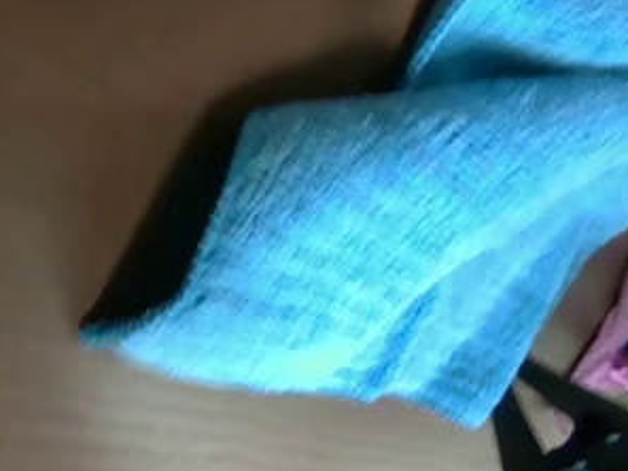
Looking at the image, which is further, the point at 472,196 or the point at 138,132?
the point at 472,196

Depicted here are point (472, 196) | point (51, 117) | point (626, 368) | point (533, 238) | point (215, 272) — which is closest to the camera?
point (51, 117)

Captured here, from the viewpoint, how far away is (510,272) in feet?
1.017

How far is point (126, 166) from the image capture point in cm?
12.8

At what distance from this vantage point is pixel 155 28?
0.384 ft

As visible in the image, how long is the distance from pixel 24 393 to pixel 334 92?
0.098 metres

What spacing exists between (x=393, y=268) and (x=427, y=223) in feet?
0.045

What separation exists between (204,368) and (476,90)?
93 mm

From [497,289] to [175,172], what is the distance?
0.682 ft

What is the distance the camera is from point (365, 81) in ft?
0.565

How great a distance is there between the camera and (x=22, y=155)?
110 millimetres

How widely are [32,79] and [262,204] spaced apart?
0.051 m

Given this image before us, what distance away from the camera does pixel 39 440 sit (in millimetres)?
151

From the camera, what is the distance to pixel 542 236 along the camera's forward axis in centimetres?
30.8

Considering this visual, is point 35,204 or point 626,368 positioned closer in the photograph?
point 35,204

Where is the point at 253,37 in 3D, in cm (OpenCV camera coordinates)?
(-1.2, -3.9, 13.6)

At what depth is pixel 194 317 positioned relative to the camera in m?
0.143

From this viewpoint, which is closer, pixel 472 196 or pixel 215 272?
pixel 215 272

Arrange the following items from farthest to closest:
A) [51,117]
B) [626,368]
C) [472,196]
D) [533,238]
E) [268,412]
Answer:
1. [626,368]
2. [533,238]
3. [268,412]
4. [472,196]
5. [51,117]

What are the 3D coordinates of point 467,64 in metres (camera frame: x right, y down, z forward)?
(0.038, -0.043, 0.182)

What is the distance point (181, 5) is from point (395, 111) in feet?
0.182

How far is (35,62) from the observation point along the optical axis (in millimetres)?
103

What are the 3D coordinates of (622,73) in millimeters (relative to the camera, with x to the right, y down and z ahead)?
(86, -46, 209)
